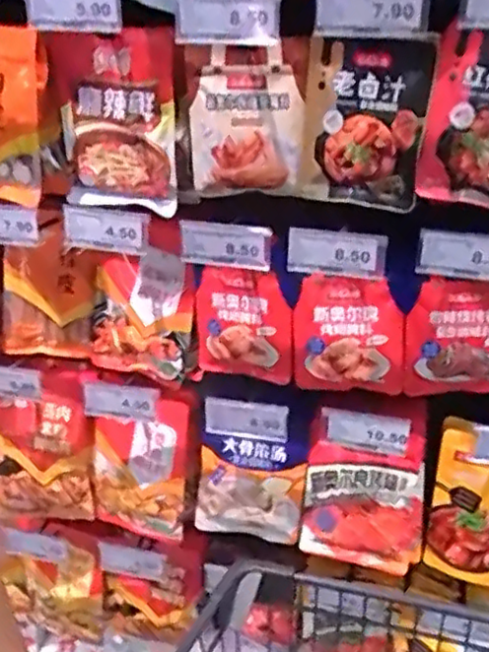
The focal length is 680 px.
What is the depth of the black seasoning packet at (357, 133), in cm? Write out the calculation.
Endpoints: (375, 37), (357, 205)
Real span ≈ 17.5 cm
Apparent span = √((375 - 357)² + (205 - 37)²) = 169 px
Depth = focal length × real span / apparent span = 680 × 17.5 / 169 = 70.4 cm
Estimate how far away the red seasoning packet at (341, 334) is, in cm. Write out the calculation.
Endpoints: (348, 277), (348, 390)
Real span ≈ 13.1 cm
Apparent span = 390 - 277 = 113 px
Depth = focal length × real span / apparent span = 680 × 13.1 / 113 = 78.8 cm
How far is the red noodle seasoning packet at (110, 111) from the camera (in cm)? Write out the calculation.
Endpoints: (124, 27), (124, 205)
Real span ≈ 20.9 cm
Apparent span = 205 - 27 = 178 px
Depth = focal length × real span / apparent span = 680 × 20.9 / 178 = 79.8 cm
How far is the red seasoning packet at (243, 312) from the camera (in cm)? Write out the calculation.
Endpoints: (277, 238), (277, 384)
Real span ≈ 17.7 cm
Apparent span = 384 - 238 = 146 px
Depth = focal length × real span / apparent span = 680 × 17.7 / 146 = 82.4 cm
